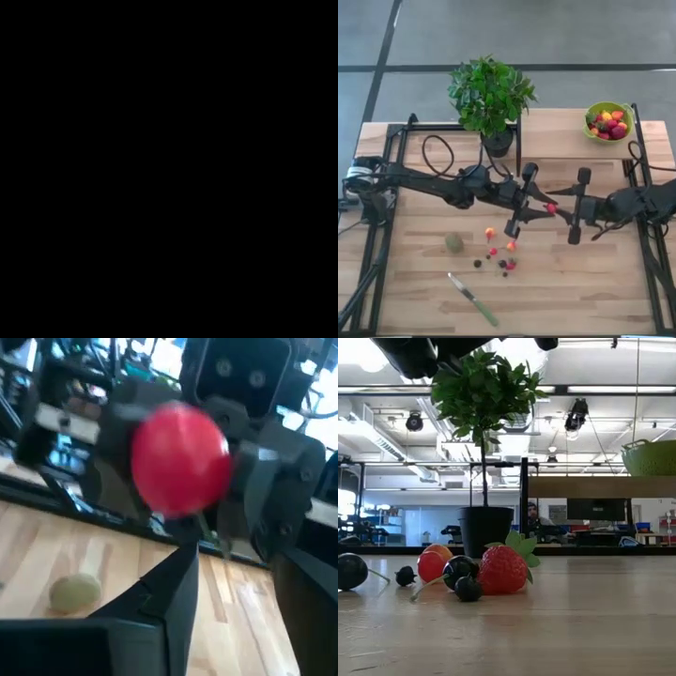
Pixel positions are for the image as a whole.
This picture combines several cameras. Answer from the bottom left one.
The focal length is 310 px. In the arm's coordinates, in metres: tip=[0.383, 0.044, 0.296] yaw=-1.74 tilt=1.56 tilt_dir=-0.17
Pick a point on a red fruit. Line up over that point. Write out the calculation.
Red fruit: at (181, 461)
Where the gripper would land: (241, 556)
Error right in the image ≈ -0.030 m
Error up in the image ≈ -0.024 m (measured in the arm's xy plane; from this camera angle, the point appears above the landing spot)
Image right, in the arm's axes = (cos(yaw), sin(yaw)) = (cos(-1.74), sin(-1.74)) = (-0.168, -0.986)
Image up, in the arm's axes = (-sin(yaw), cos(yaw)) = (0.986, -0.168)
Move = error right * image right + error up * image up = -0.030 * (-0.168, -0.986) + (-0.024) * (0.986, -0.168) = (-0.019, 0.034) m
Goal = tip + move = (0.383, 0.044) + (-0.019, 0.034) = (0.364, 0.078) m
Distance to move = sqrt((-0.019)^2 + 0.034^2) = 0.039 m
Lined up before moving (within 0.02 m)? 0.039 >= 0.02, so no
